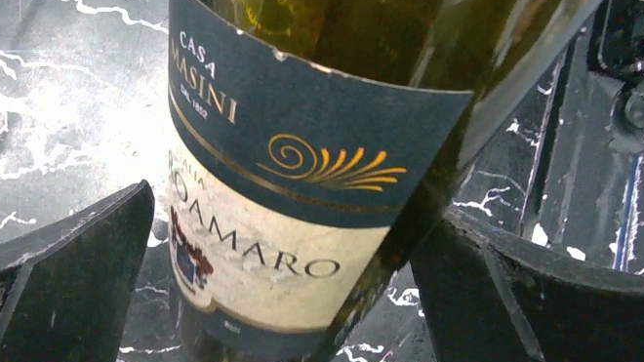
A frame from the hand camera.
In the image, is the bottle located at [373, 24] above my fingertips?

yes

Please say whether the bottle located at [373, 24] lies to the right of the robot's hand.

yes

